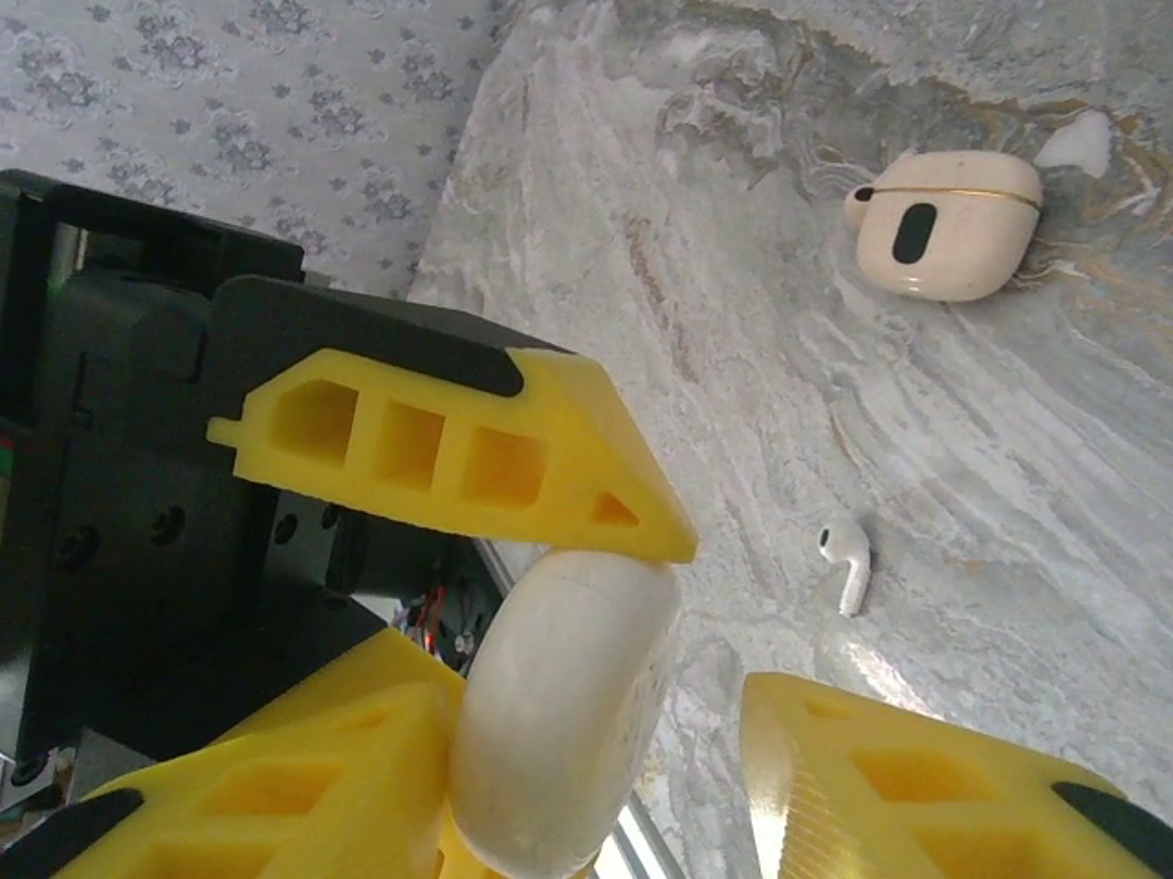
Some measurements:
Question: For a 5 in opening, is the charging case narrow enough?
Answer: yep

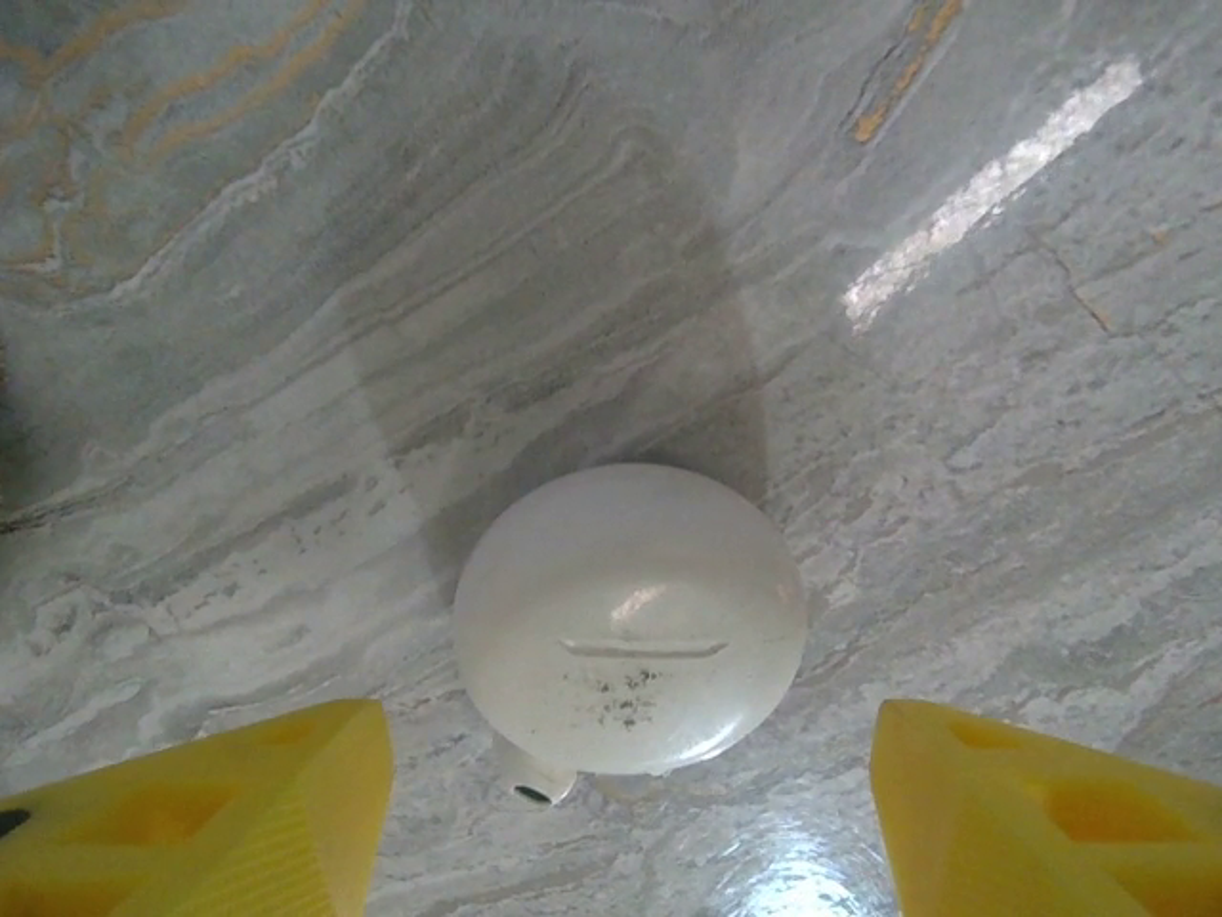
Question: For a 1 in opening, is the case narrow enough?
Answer: nope

